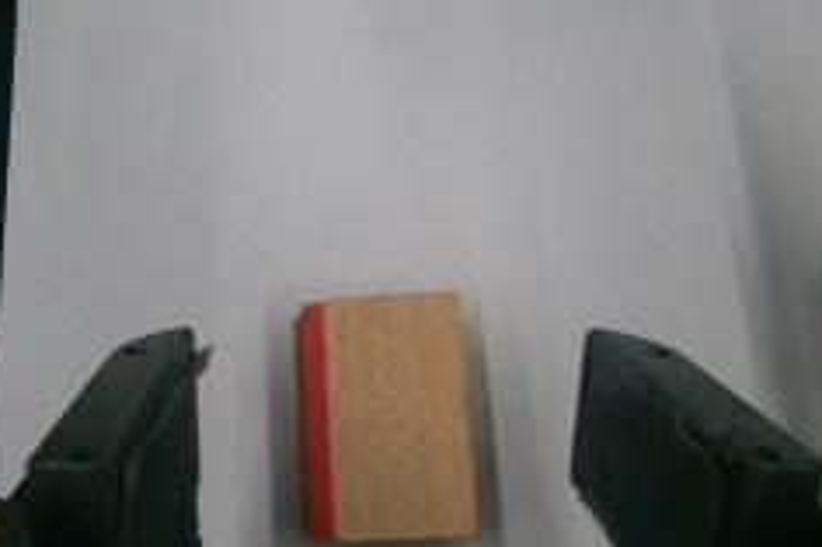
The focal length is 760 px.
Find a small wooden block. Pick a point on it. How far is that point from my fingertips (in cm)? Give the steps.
Where the fingertips would meet: pixel (386, 378), depth ≈ 11.2 cm
Small wooden block: pixel (391, 419), depth ≈ 10.8 cm
Ahead = object depth - fingertip depth = 10.8 - 11.2 = -0.4 cm
Right of the fingertips ≈ 0.1 cm
Down from the fingertips ≈ 0.6 cm
Total distance = √(ahead² + right² + down²) = √((-0.4)² + 0.1² + 0.6²) = 0.7 cm
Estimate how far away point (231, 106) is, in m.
0.139
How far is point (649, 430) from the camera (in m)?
0.077
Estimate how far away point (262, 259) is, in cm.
13.3
